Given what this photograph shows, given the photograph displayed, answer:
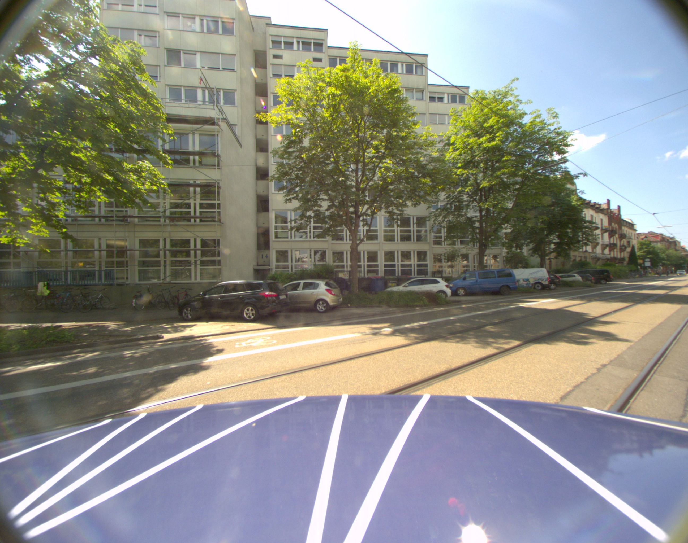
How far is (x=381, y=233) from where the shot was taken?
2558cm

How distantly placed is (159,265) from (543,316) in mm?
22493

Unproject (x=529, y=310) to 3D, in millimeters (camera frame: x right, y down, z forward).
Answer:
(8143, 1610, 10698)

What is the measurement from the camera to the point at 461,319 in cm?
890

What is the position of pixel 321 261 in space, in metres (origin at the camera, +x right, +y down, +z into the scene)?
(-2.84, -1.57, 28.63)

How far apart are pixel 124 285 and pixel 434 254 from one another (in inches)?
1154

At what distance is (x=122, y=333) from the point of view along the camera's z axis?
7763mm

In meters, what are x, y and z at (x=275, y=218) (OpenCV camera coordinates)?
(-6.96, -5.55, 24.12)

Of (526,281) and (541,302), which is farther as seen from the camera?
(526,281)

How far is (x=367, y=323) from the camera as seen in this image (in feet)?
28.4

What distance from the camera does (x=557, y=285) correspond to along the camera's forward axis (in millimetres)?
22424

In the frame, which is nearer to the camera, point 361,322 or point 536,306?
point 361,322

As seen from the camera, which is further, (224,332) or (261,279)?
(261,279)

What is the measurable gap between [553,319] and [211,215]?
60.7ft

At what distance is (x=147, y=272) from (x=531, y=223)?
33297 millimetres

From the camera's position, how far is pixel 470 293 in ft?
57.7

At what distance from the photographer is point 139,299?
1234 centimetres

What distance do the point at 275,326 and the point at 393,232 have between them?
80.5 ft

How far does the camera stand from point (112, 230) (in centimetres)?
1486

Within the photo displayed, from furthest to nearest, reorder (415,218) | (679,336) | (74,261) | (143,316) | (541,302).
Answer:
(415,218) → (74,261) → (541,302) → (143,316) → (679,336)

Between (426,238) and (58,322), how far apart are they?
27.0m

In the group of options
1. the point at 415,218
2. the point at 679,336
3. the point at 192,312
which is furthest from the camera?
the point at 415,218

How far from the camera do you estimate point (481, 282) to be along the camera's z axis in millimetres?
17433
